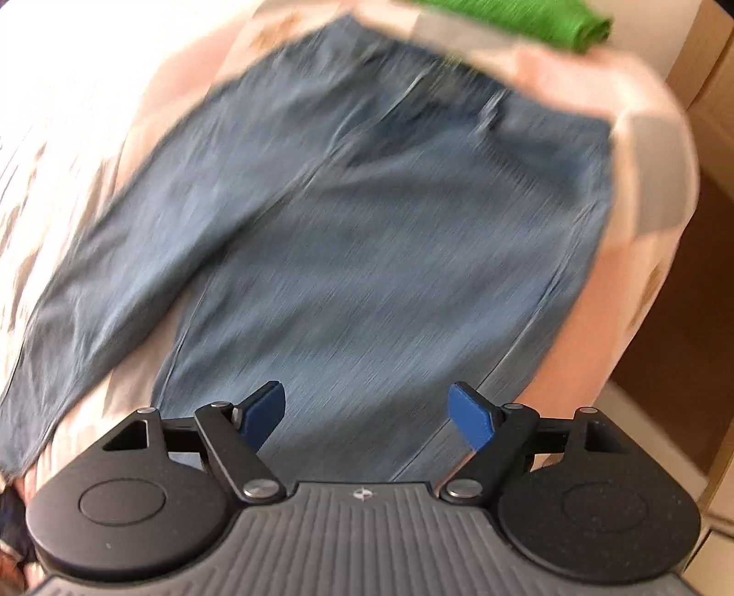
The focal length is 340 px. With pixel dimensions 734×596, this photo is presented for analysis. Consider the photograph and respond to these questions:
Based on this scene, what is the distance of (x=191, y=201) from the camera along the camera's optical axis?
0.963 ft

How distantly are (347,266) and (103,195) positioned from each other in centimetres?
37.7

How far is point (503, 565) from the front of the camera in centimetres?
3.8

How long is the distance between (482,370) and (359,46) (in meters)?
0.348

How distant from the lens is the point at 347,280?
23.8 cm

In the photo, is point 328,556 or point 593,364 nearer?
point 328,556

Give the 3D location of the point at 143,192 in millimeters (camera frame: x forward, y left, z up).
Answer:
(321, 263, 141)

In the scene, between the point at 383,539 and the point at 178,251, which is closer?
the point at 383,539

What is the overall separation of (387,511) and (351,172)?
9.67 inches

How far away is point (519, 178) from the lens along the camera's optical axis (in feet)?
0.752

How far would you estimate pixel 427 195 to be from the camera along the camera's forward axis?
9.38 inches

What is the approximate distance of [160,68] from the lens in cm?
37.8

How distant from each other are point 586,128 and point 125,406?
47.9 cm

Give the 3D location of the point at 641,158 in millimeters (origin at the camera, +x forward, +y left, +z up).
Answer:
(219, -258, 146)

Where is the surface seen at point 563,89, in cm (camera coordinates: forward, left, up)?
(25.0, -19.9, 22.7)

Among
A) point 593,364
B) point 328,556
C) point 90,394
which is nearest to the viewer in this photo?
point 328,556

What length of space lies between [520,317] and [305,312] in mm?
148

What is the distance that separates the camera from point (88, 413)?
263 millimetres

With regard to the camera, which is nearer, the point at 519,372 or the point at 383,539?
the point at 383,539

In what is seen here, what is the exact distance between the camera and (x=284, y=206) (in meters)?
0.257

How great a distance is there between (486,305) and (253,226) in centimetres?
18.9

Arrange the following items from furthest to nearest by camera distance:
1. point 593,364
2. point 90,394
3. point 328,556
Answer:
point 90,394 → point 593,364 → point 328,556

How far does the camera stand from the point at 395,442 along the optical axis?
0.687 ft
